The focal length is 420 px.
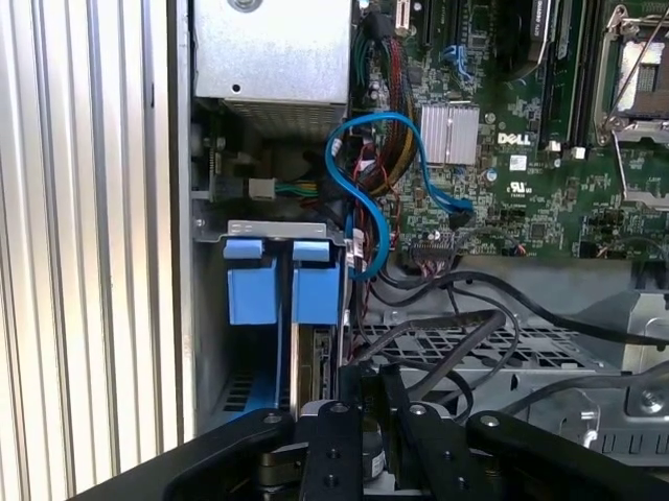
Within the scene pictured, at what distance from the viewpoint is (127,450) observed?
353mm

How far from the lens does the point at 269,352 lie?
1.081ft

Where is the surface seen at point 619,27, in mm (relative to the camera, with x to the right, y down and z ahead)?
(217, -174, 311)

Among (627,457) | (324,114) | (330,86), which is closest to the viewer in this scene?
(330,86)

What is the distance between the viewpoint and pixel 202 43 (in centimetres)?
16.2

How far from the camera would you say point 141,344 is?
34.1 centimetres

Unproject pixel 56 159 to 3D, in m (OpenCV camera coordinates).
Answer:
(-0.213, -0.075, 0.315)

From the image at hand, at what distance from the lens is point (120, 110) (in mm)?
314

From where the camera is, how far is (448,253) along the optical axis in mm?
328

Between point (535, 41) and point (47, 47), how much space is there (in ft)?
1.113

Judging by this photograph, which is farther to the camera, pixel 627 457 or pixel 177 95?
pixel 627 457

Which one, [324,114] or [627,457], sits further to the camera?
[627,457]

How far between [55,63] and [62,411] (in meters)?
0.279

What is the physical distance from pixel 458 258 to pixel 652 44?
0.719 ft

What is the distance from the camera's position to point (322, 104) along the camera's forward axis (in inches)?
6.74

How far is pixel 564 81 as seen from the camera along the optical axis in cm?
29.9

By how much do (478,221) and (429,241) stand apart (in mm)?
43
